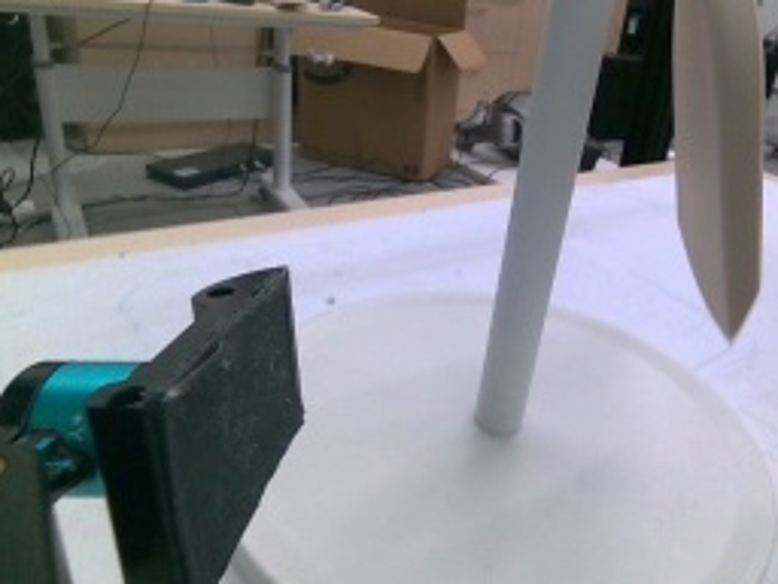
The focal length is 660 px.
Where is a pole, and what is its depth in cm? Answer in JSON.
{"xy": [542, 168], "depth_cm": 20.6}
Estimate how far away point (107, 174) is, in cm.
222.4
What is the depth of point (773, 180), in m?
0.682
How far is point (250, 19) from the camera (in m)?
1.417
